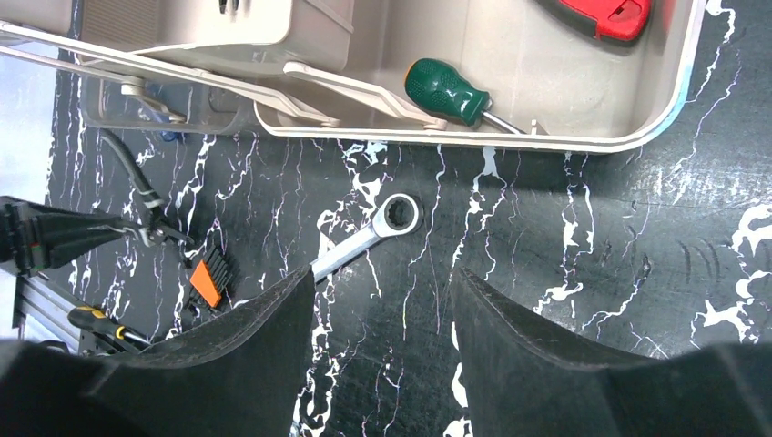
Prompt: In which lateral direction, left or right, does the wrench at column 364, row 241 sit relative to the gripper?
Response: Confirmed: left.

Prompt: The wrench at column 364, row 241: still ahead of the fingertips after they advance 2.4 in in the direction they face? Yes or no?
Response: Yes

